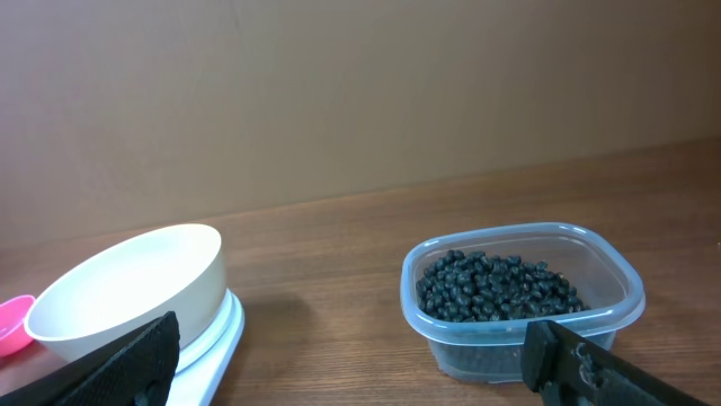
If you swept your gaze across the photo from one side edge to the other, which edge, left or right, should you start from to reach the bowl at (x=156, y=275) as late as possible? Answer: right
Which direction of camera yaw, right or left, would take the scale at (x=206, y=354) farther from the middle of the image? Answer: right
